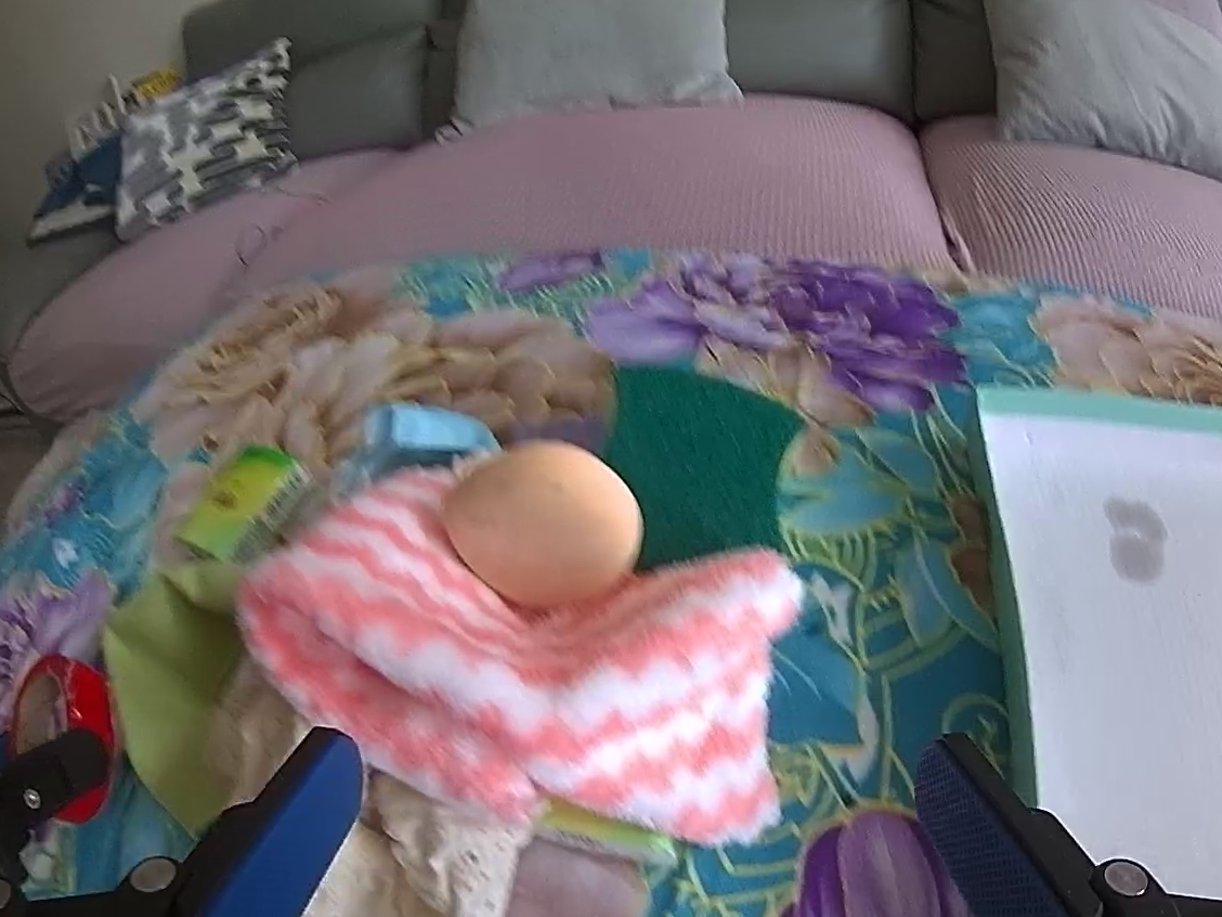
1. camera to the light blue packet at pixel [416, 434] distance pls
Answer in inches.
8.6 in
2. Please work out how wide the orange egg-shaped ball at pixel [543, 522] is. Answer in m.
0.048 m
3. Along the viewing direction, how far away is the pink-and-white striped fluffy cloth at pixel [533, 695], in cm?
13.4 cm
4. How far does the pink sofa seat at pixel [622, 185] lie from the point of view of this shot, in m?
0.512 m
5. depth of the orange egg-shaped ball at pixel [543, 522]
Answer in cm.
16.2 cm
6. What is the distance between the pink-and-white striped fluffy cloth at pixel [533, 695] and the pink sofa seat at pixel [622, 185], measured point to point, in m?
0.505 m
